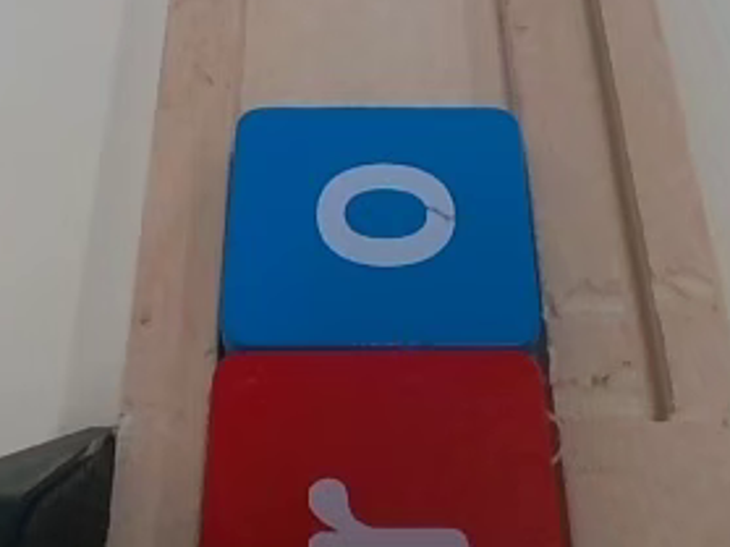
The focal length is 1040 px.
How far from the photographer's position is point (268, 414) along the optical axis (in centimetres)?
9.6

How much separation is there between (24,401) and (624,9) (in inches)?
3.46

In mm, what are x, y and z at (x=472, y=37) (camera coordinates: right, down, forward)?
(14, -30, 134)

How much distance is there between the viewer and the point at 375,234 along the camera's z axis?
4.26 inches

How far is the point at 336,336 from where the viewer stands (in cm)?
10.1

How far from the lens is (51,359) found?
4.37 inches

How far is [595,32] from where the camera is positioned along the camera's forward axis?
0.438ft

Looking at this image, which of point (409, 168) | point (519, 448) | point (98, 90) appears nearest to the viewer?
point (519, 448)

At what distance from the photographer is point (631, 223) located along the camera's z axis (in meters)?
0.115

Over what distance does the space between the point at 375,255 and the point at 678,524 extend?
4.0cm

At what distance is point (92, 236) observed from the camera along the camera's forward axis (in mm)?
121

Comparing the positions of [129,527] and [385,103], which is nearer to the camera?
[129,527]

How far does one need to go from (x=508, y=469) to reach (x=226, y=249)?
3.8 cm

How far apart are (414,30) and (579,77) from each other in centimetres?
2.2

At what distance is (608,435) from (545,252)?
2.3 cm

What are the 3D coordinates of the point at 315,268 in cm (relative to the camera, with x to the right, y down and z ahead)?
(-0.5, 0.0, 10.6)

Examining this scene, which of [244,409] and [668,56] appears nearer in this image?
[244,409]

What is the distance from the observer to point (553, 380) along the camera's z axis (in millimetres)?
102

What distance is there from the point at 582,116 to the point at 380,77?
0.025 metres

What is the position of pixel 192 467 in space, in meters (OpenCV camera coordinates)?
(-0.017, 0.019, 0.097)

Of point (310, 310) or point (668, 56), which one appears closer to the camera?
point (310, 310)

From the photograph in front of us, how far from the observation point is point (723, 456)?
9.8 cm

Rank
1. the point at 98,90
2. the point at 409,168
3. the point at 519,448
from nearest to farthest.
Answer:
the point at 519,448 → the point at 409,168 → the point at 98,90
